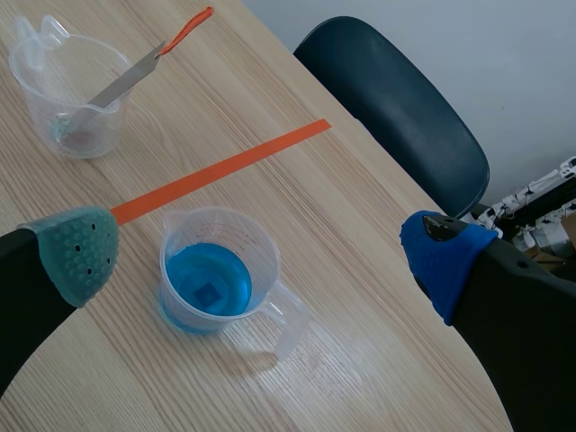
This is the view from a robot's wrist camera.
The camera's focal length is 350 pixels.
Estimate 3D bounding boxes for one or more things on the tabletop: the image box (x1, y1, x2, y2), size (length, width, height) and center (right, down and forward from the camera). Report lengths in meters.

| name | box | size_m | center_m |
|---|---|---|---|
| clear plastic measuring cup | [159, 207, 310, 360] | [0.161, 0.089, 0.084] | [-0.045, 0.069, 0.309] |

